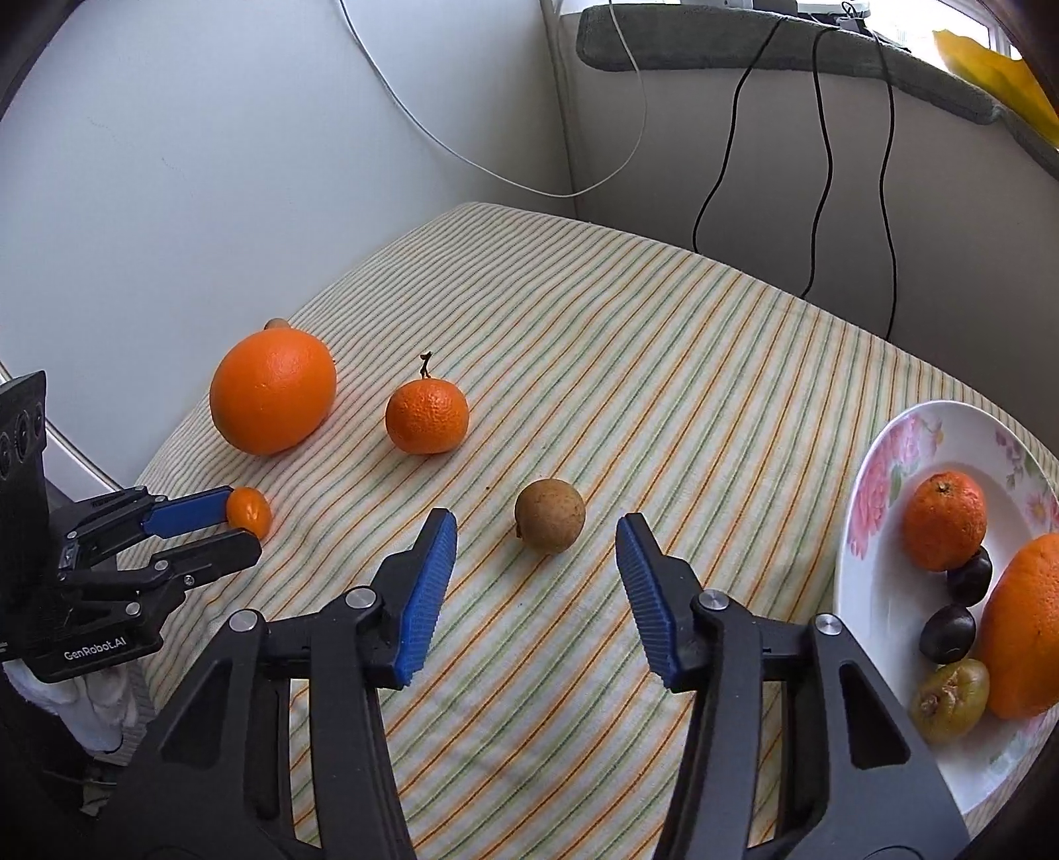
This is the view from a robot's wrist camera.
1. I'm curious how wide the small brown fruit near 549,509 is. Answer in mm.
It's about 25 mm across.
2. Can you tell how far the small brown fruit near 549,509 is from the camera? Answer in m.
About 0.133 m from the camera.
